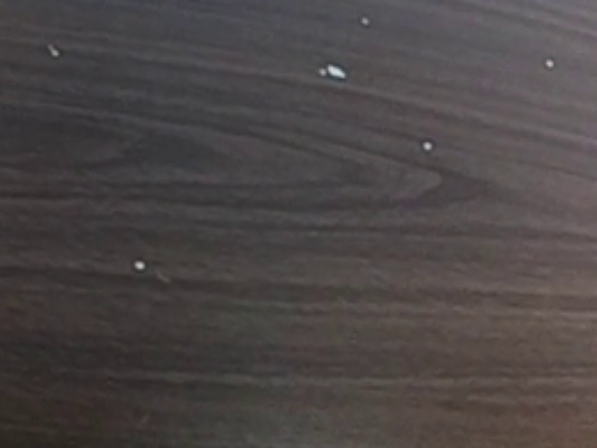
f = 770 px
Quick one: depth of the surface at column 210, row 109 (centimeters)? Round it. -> 32 cm
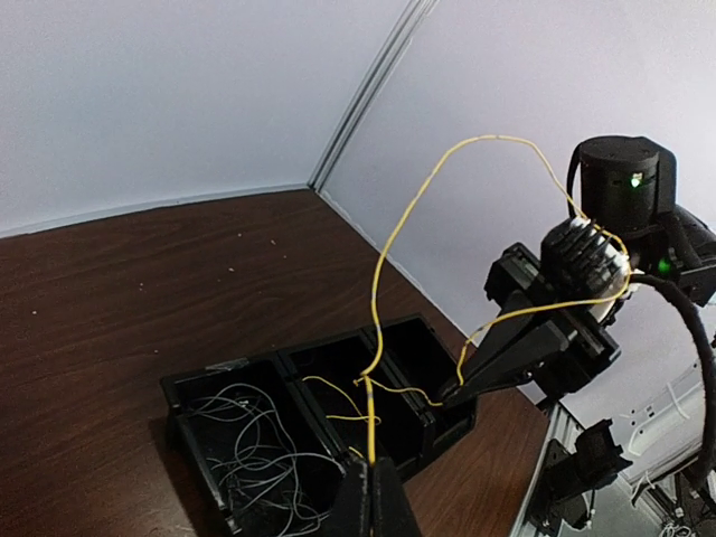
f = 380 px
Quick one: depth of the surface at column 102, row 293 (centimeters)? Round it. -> 37 cm
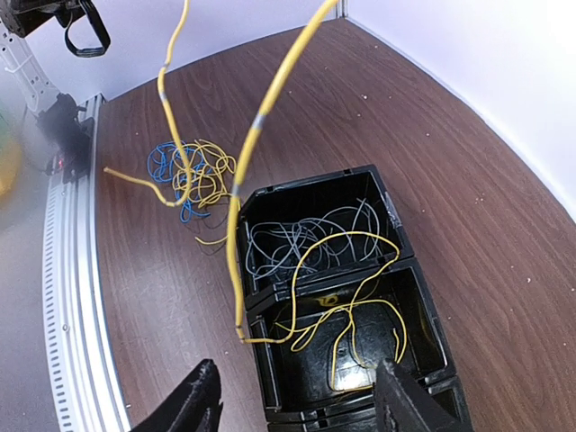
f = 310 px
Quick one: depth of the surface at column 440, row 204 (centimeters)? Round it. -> 39 cm
